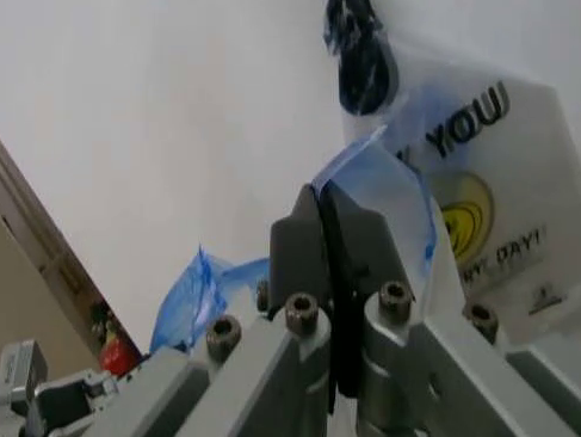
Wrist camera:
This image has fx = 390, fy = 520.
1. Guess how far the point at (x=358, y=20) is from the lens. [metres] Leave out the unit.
0.433
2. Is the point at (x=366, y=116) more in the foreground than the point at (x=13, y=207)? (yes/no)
Yes.
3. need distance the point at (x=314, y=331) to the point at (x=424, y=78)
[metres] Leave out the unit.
0.404
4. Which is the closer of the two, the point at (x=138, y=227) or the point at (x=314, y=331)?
point at (x=314, y=331)
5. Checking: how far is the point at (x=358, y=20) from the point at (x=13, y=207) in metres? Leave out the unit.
4.199
